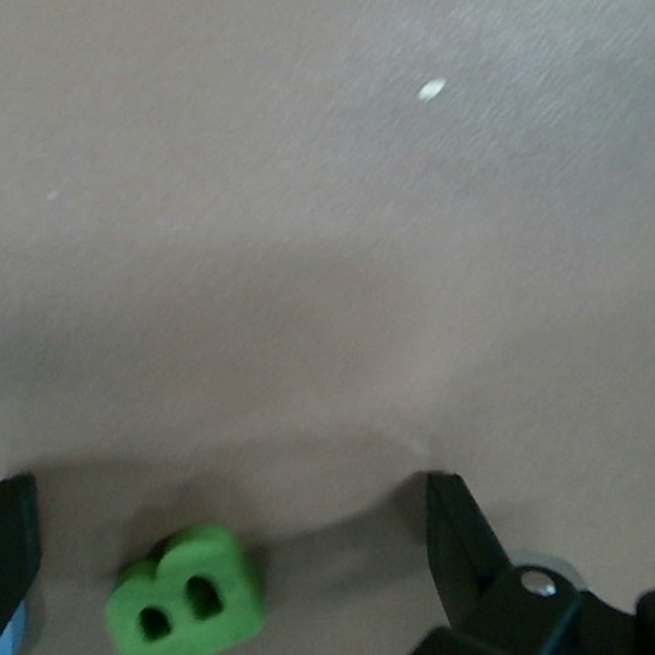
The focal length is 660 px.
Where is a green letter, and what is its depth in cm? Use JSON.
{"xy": [183, 597], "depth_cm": 13.9}
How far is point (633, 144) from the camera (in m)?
0.14
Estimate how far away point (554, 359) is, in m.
0.14
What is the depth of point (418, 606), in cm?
14.8
